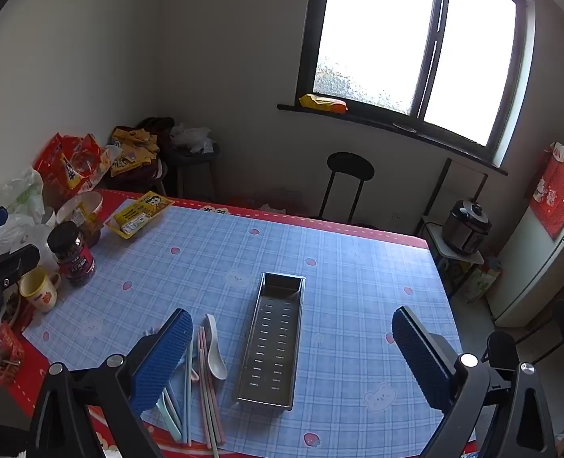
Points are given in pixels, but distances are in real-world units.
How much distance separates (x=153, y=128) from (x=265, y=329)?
115.5 cm

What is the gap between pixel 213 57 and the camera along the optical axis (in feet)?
3.46

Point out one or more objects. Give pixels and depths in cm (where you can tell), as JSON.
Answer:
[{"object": "yellow packet", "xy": [138, 214], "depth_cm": 62.9}, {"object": "white-looking spoon", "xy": [216, 352], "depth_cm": 39.8}, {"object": "bowl", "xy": [81, 208], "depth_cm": 52.9}, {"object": "perforated steel tray", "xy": [275, 340], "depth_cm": 44.0}, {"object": "yellow mug", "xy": [39, 288]}, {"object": "dark-lidded jar", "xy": [71, 252]}]

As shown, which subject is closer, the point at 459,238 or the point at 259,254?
the point at 259,254

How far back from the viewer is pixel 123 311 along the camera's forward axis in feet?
1.44

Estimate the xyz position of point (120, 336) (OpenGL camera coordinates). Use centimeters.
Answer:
(-33.8, -21.7, -39.1)

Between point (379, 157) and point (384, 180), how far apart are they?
15.9 centimetres

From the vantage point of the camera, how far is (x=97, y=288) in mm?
466

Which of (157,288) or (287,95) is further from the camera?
(287,95)

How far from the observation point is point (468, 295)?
1.39m

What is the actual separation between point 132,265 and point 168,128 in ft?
3.08

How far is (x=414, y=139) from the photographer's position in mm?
1193

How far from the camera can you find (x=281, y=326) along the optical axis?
1.535 ft

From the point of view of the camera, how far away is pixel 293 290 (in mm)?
536

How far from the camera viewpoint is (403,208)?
146.9 cm

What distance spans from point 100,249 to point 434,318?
91.4cm

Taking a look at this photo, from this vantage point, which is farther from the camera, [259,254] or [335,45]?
[335,45]

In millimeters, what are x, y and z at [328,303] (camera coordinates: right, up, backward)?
(102, -165, -522)
